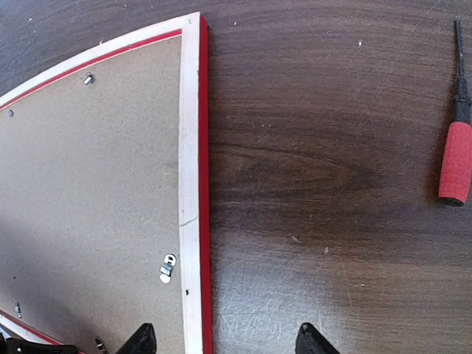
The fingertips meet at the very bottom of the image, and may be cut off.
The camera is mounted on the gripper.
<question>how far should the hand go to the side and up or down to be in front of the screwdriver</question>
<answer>That's 153 mm to the right and 54 mm up.</answer>
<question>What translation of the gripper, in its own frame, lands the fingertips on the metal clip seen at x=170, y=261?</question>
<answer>In the gripper's own frame, the offset from the fingertips to the metal clip seen at x=170, y=261 is 41 mm to the left, 41 mm down and 100 mm forward.</answer>
